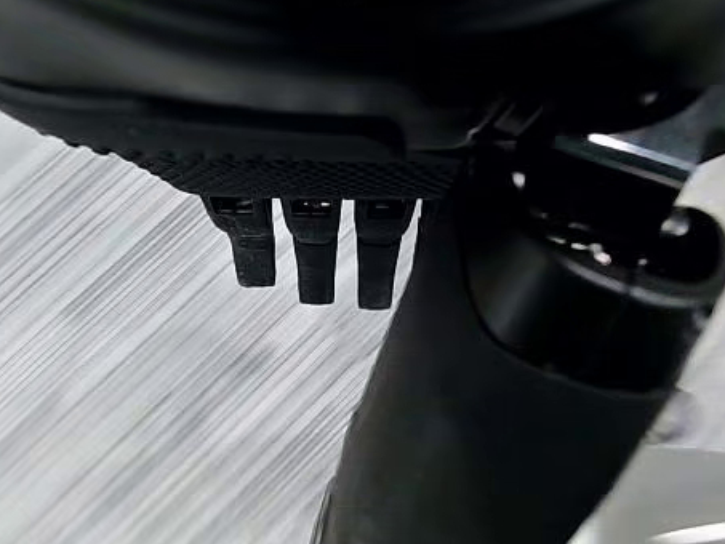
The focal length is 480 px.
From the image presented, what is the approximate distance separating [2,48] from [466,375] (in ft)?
0.211

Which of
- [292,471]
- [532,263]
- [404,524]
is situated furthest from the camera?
[292,471]

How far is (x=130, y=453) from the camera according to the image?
0.542 meters

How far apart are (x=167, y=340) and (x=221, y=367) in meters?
0.070

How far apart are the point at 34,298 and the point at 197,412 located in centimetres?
22.6

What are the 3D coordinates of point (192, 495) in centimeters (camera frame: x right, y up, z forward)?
(-19.1, -25.1, 54.1)

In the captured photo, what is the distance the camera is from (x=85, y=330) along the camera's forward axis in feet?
1.816

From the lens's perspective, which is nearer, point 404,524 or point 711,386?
point 404,524

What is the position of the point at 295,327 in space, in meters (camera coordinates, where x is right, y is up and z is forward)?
(-0.080, -0.066, 0.573)

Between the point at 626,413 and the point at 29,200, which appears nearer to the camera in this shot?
the point at 626,413

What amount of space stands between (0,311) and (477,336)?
64.7 cm

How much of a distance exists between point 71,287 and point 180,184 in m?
0.567

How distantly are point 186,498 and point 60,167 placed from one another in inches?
16.14

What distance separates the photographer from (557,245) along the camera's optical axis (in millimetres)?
54

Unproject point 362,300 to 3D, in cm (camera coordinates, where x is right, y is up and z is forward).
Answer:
(0.0, -1.0, 17.6)

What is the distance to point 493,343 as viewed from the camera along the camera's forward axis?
2.31 inches

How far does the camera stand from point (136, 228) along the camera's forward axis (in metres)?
0.573

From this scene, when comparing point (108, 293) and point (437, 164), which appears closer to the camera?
point (437, 164)

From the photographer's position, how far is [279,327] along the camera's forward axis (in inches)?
22.50

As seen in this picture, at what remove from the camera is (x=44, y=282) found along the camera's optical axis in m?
0.556

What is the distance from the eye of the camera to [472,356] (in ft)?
0.200

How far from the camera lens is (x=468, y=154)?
2.47 inches

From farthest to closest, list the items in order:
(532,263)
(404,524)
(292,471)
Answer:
(292,471) → (404,524) → (532,263)
